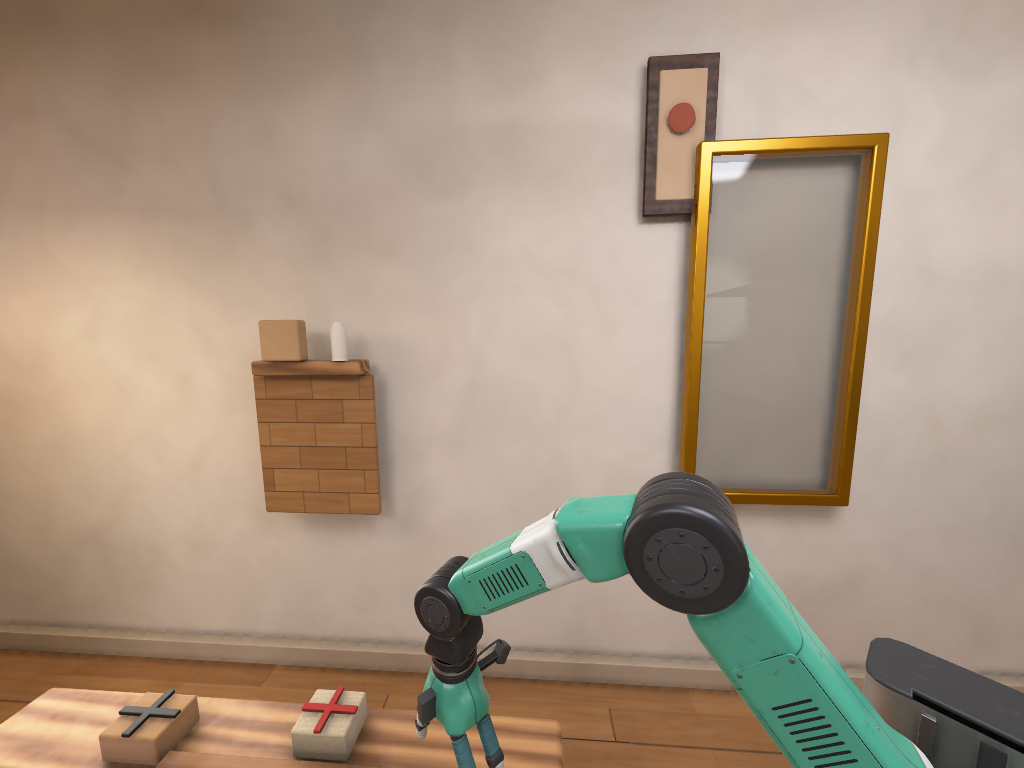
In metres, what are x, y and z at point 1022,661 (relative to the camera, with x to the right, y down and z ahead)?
(2.154, 1.171, 1.566)

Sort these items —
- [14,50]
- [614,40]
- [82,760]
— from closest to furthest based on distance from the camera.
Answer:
[82,760]
[614,40]
[14,50]

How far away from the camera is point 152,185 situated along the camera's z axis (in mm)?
1572

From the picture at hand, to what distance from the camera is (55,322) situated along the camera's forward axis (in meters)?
1.68

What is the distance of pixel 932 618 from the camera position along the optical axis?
5.152ft

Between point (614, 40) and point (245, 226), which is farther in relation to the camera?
point (245, 226)

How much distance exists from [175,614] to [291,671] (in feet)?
2.21

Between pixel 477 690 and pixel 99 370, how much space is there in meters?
2.26

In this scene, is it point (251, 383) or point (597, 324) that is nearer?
point (597, 324)

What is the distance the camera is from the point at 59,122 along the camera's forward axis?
156.7cm

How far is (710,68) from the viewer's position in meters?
1.33

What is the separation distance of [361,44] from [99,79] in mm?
1123

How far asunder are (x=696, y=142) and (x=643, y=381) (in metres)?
0.90

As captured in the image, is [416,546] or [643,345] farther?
[416,546]

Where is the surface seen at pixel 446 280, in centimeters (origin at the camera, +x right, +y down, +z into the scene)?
(-27.1, -42.8, 153.5)

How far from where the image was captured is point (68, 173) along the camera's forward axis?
1.59 meters

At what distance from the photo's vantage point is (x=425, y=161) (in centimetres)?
148.2

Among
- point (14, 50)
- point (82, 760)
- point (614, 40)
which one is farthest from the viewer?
point (14, 50)

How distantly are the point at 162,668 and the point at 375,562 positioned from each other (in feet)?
3.78

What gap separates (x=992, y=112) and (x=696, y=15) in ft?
3.63

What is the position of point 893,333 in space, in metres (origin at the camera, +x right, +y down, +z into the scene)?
(1.479, -0.196, 1.439)

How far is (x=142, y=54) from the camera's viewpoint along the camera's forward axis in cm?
150.7

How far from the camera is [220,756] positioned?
0.70m
